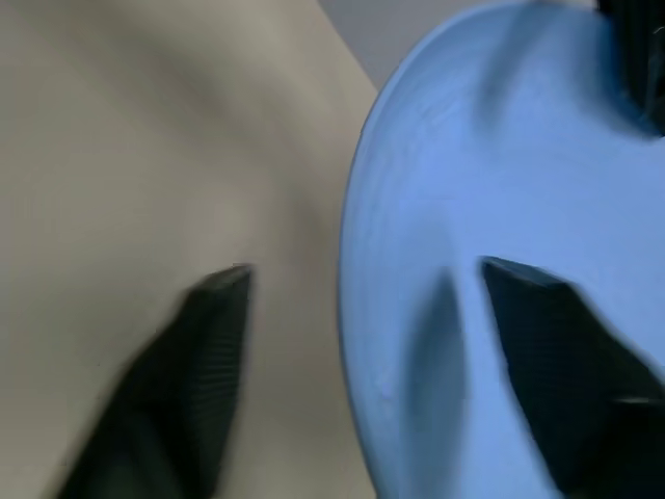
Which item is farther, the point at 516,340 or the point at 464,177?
the point at 464,177

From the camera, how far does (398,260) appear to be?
10.2cm

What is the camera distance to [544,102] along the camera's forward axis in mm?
136

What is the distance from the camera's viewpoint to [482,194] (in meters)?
0.124

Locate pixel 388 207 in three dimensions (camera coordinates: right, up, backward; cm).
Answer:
(1.5, 1.0, -10.2)

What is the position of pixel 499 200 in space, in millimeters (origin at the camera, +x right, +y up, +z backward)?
(53, 15, -126)

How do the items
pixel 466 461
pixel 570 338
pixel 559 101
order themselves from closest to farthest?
pixel 570 338, pixel 466 461, pixel 559 101

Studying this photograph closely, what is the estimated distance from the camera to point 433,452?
0.093 m

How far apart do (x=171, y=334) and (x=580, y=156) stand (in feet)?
0.465

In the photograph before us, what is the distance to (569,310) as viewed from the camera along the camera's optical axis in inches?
2.80

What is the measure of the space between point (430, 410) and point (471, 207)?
59 millimetres

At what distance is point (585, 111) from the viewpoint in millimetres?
142

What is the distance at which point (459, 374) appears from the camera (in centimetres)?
10.4

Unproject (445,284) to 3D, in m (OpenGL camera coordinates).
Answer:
(0.031, -0.009, -0.110)

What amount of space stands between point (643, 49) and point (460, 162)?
0.083 m

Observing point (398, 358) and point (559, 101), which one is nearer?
point (398, 358)

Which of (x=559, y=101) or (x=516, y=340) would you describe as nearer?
(x=516, y=340)

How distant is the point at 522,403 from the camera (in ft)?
0.264

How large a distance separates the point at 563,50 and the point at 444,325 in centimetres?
10.0

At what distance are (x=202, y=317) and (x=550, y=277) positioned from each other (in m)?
0.067

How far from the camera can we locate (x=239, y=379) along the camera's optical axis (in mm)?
84

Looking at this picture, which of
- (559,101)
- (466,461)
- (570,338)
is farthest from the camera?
(559,101)
